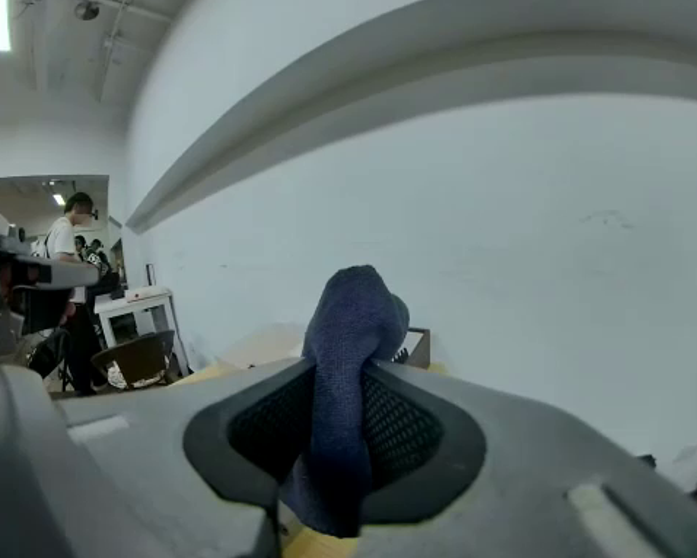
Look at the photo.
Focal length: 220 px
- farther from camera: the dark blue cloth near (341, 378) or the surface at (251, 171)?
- The surface at (251, 171), by depth.
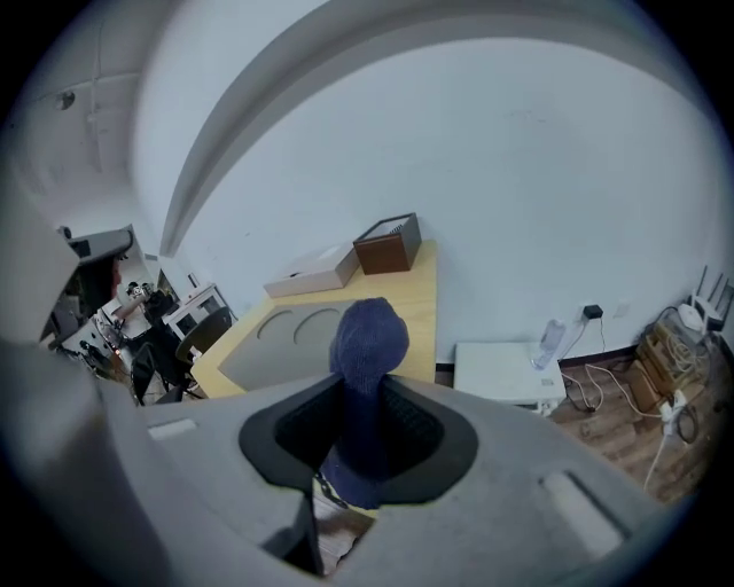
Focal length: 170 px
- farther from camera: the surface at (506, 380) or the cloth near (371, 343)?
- The surface at (506, 380), by depth.
